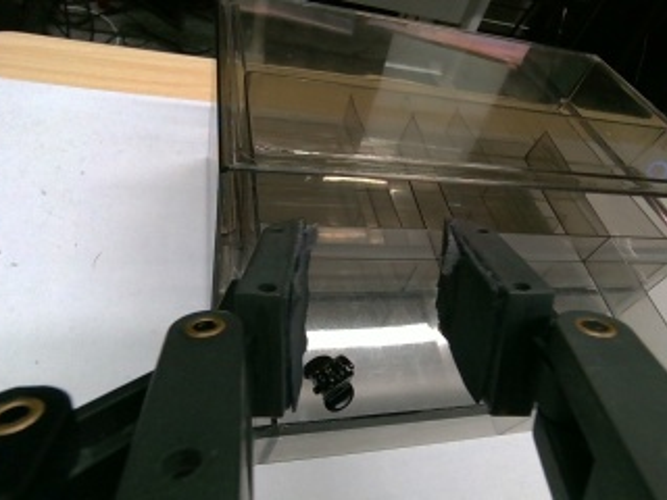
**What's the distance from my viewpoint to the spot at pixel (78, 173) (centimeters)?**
approximately 25.3cm

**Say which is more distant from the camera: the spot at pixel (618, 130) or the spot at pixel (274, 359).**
the spot at pixel (618, 130)

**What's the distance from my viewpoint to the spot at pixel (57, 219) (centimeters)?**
approximately 23.1cm

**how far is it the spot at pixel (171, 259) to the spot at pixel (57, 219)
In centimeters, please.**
approximately 6.2cm

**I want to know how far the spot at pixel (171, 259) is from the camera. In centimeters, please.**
approximately 23.1cm

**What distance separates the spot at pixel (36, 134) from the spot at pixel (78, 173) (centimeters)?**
approximately 4.2cm

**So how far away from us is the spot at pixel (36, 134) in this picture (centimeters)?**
approximately 26.5cm

